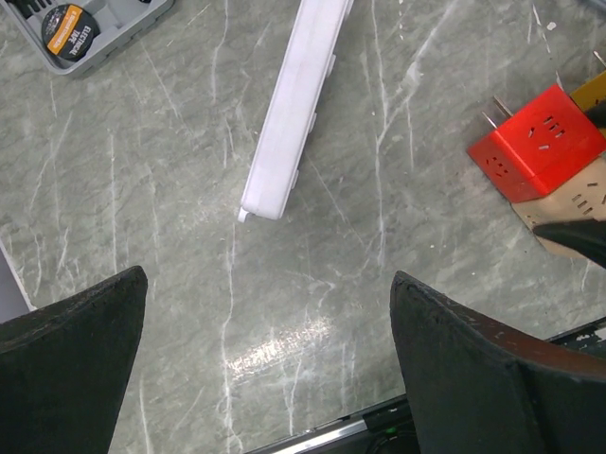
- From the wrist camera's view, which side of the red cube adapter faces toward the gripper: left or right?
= left
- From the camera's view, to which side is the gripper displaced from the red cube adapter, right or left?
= left
